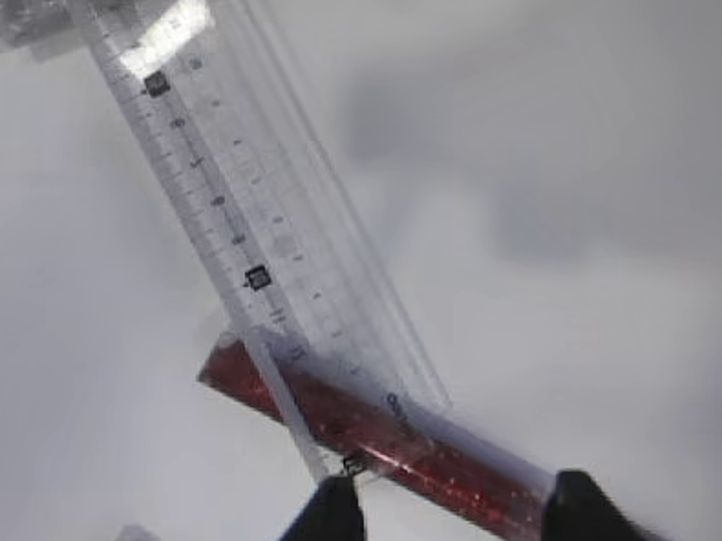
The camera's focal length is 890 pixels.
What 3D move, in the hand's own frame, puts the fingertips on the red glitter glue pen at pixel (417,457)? 0.2 inches to the left, 2.0 inches down, 3.4 inches forward
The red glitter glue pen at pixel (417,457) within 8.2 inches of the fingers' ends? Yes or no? yes
